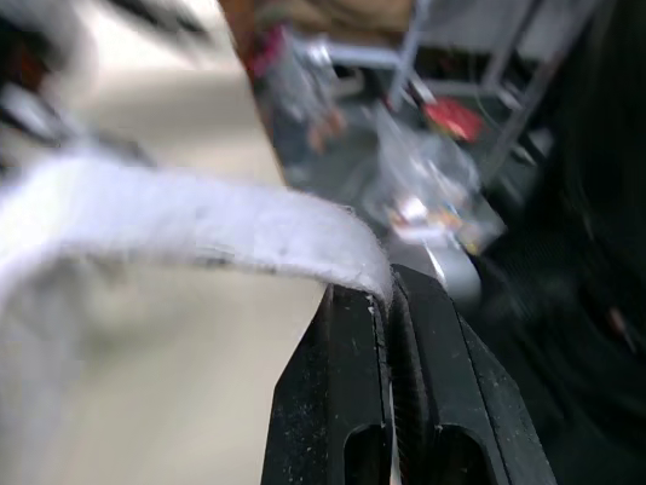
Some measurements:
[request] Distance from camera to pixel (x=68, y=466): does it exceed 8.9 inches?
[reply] No
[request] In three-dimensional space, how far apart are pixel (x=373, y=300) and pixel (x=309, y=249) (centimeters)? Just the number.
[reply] 1.3
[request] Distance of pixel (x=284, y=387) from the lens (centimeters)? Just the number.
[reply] 6.5
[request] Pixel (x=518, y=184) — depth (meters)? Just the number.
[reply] 0.552
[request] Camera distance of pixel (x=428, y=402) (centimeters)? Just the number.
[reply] 6.0
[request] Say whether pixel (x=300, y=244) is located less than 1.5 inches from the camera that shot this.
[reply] No
